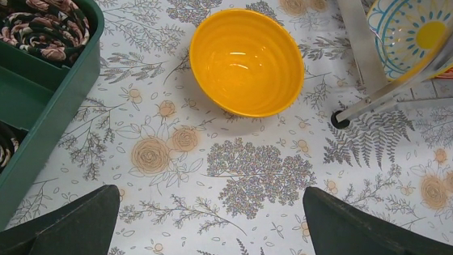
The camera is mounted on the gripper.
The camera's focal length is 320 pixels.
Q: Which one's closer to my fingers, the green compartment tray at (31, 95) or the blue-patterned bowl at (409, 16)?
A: The green compartment tray.
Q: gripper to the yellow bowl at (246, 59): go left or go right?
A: Right.
